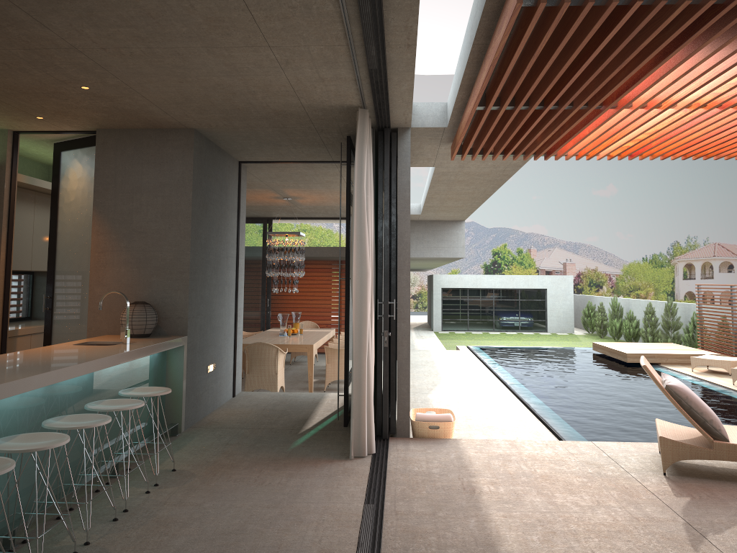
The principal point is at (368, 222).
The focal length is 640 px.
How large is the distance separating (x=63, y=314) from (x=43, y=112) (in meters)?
2.19

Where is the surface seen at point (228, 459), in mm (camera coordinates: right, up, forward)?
(-1134, -1911, 5154)

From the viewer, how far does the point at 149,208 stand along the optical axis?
6.31m

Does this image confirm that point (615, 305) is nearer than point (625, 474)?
No

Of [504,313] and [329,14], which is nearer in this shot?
[329,14]

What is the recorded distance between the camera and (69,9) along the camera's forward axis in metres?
3.57

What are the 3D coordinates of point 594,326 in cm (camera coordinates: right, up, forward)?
(1048, -480, 2955)

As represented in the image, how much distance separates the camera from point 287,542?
3526 mm

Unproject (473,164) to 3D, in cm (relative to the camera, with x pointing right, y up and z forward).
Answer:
(136, 76, 821)

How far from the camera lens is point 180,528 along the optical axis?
372 centimetres

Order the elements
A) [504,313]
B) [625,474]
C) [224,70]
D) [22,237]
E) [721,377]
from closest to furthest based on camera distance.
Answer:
1. [224,70]
2. [625,474]
3. [22,237]
4. [721,377]
5. [504,313]

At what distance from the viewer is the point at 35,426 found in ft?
12.8

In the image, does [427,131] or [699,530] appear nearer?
[699,530]

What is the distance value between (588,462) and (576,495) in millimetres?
874

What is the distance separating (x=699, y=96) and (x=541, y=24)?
1729 mm

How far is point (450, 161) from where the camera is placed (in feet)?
26.3

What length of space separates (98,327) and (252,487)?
2.67 m

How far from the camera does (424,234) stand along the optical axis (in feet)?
51.9

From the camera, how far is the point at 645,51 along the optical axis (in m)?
3.74

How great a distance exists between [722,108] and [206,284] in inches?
199

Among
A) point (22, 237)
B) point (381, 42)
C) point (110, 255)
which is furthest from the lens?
point (22, 237)

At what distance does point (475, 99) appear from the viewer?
4.66 meters

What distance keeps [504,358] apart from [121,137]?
10.9 meters
